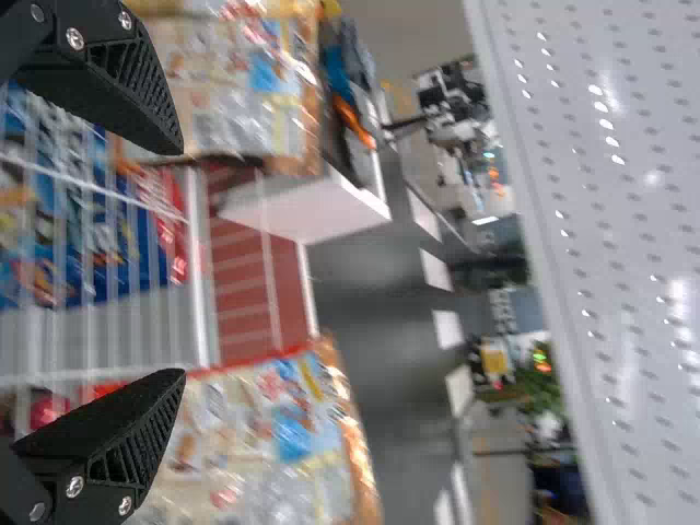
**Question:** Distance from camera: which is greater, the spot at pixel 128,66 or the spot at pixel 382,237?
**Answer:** spot at pixel 382,237

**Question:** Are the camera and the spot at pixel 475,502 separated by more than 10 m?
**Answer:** no

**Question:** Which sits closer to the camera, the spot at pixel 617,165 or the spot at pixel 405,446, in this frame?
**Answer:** spot at pixel 617,165

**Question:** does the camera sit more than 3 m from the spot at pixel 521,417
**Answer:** yes

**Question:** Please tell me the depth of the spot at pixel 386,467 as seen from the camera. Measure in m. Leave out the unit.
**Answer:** 3.21

